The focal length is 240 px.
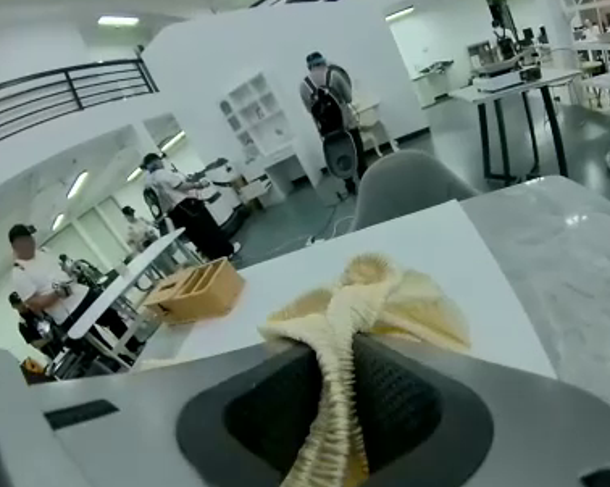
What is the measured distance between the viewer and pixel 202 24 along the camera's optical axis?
2872 mm

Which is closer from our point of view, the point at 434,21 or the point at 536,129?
the point at 536,129

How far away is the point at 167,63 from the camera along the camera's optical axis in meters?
3.383

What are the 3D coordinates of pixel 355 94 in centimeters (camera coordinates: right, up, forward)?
(69.0, 215.9, 306.1)

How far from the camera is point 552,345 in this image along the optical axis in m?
0.181

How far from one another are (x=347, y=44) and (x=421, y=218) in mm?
3505

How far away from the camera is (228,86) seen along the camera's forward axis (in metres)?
3.360

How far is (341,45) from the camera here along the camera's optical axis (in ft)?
8.943

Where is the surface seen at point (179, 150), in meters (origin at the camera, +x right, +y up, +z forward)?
(-3.498, 2.447, 6.151)

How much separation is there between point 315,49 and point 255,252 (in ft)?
9.539

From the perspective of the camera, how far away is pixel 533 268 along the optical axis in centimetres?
25.7

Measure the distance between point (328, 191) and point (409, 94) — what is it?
1.856 metres

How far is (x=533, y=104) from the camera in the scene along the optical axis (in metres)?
2.102

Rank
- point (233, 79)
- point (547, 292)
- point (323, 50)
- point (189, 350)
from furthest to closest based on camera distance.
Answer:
point (233, 79) > point (323, 50) > point (189, 350) > point (547, 292)

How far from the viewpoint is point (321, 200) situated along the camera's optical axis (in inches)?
119.00

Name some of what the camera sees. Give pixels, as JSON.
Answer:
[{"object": "bunched waistband", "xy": [370, 302]}]

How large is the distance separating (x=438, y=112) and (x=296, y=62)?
9.289 ft

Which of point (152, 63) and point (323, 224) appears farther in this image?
point (152, 63)
